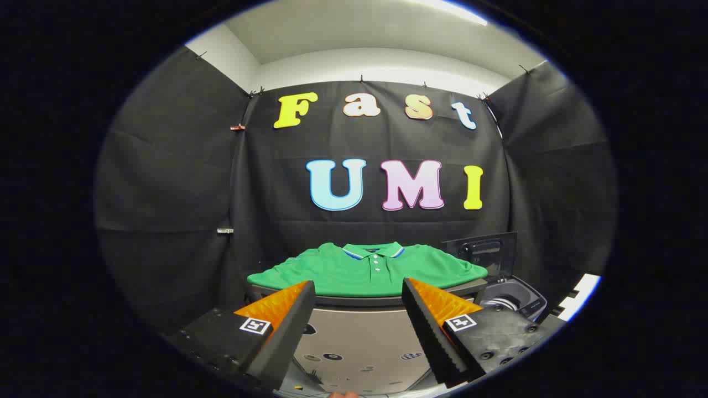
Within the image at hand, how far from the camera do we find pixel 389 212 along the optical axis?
949 mm

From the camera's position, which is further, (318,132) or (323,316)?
(318,132)

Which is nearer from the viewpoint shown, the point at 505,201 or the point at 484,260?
the point at 484,260

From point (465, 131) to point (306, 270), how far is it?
127.3 cm

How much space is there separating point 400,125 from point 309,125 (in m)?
0.55

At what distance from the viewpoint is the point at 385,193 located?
0.95m

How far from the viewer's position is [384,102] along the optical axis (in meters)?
0.96

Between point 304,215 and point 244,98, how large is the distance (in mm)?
994

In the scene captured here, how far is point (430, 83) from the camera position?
97.1 cm

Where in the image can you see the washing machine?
[511, 301]

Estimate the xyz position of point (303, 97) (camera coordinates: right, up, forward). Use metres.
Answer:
(-0.359, 0.782, 0.925)

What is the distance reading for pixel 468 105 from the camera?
0.97 metres

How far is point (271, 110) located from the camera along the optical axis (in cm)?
90.7

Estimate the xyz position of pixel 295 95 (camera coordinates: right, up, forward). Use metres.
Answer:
(-0.422, 0.816, 0.920)

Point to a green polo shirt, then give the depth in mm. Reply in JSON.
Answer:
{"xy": [365, 270], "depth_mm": 308}

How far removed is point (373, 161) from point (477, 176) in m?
0.69

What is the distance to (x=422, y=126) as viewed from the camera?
3.158 ft

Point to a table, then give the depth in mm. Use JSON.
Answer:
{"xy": [365, 301], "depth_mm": 214}

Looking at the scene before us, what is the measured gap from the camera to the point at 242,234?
81.3 cm

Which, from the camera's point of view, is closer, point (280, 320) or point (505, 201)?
point (280, 320)
